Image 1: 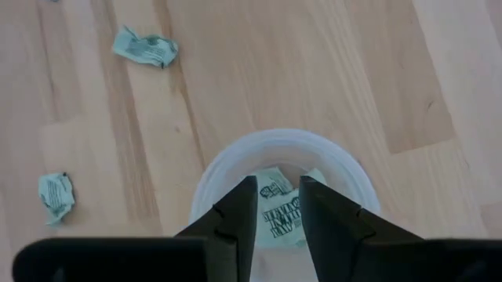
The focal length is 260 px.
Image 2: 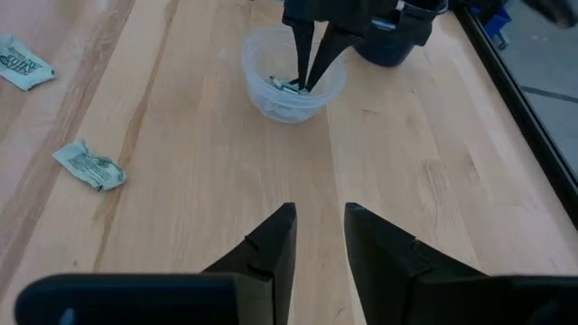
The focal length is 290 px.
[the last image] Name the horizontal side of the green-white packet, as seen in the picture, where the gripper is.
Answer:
right
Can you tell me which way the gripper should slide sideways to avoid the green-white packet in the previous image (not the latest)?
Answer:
right
